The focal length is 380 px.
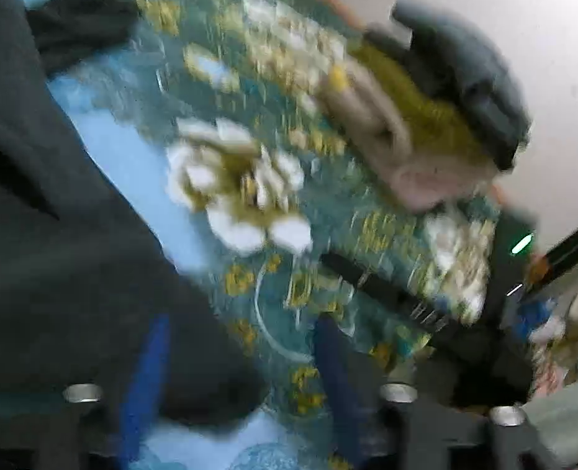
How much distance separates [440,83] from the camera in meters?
0.443

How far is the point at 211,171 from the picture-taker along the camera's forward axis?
1.119 ft

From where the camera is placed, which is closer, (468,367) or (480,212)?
(468,367)

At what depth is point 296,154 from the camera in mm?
438

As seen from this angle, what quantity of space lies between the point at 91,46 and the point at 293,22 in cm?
55.4

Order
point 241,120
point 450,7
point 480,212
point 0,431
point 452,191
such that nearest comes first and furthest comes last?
point 0,431, point 241,120, point 452,191, point 480,212, point 450,7

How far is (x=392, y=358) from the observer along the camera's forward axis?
0.343 metres

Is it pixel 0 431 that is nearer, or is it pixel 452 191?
pixel 0 431

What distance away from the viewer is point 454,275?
1.674ft

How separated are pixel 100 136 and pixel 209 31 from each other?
0.319m

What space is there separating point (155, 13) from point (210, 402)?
0.517 meters

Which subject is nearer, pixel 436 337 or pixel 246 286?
pixel 436 337

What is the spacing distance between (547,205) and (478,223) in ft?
5.284

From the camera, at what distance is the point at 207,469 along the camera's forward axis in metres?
0.199

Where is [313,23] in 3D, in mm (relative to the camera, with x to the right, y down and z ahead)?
(75, -518, 838)

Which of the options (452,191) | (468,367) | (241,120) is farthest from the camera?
(452,191)

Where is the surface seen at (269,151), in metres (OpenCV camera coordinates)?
(-0.021, -0.092, 0.412)

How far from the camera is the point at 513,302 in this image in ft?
0.677

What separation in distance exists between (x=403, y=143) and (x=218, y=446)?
0.402 meters

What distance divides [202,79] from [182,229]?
23.0 centimetres

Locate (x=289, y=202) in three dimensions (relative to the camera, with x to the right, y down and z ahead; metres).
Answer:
(0.001, -0.033, 0.381)

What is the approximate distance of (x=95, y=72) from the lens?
1.078 ft

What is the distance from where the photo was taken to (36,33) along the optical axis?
269 mm
